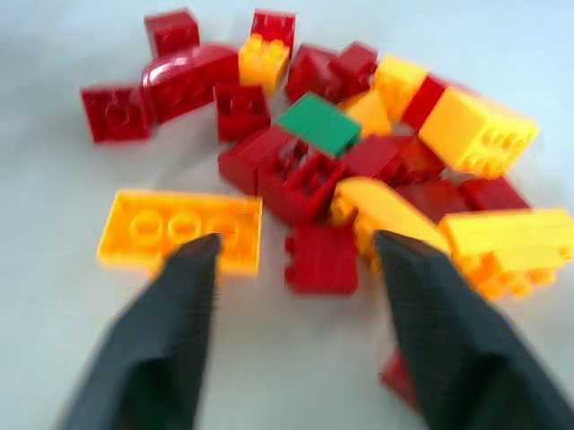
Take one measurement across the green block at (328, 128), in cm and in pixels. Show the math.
Physical size: about 3.8 cm
Endpoints: (290, 106), (355, 144)
Size in the image = sqrt((355 - 290)^2 + (144 - 106)^2) = 75 px
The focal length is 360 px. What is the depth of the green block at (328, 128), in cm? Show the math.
Distance from the camera = focal length * physical size / size in the image = 360 * 3.8 / 75 = 18.2 cm
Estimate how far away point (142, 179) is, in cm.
18.2
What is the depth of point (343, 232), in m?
0.152
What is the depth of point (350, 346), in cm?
13.7
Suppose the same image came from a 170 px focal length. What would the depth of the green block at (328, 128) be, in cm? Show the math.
Distance from the camera = focal length * physical size / size in the image = 170 * 3.8 / 75 = 8.6 cm
